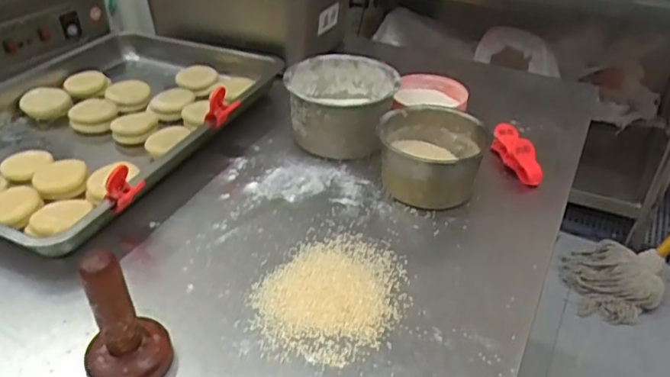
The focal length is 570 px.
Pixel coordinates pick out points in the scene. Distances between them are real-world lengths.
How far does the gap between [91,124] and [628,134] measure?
2.251m

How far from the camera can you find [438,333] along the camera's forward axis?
52.5 centimetres

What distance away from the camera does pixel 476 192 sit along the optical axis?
698 millimetres

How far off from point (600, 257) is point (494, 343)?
4.411 feet

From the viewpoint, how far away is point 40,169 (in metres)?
0.692

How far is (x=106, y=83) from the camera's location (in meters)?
0.855

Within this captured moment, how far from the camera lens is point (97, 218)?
0.607 metres

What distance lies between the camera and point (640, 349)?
5.043 ft

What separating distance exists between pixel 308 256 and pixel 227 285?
9.1 centimetres

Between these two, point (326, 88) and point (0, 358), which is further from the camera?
point (326, 88)

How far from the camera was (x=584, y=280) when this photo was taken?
1682mm

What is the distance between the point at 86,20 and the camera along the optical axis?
1731 millimetres

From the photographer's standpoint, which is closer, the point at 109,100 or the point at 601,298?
the point at 109,100

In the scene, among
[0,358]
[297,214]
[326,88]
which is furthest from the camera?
[326,88]

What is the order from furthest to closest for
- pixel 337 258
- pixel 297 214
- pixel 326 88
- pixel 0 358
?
1. pixel 326 88
2. pixel 297 214
3. pixel 337 258
4. pixel 0 358

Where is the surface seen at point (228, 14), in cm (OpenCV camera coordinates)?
(-17.1, -27.9, 91.4)

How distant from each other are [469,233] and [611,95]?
6.875 ft

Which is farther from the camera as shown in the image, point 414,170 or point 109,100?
point 109,100

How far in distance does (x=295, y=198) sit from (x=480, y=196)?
8.93 inches

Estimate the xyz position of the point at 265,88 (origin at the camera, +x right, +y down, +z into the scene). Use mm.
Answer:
(-107, -152, 869)

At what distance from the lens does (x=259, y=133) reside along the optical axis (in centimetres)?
79.9

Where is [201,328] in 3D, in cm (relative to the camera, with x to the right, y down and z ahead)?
(-12.4, 12.9, 52.5)

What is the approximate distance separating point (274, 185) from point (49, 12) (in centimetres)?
129.8
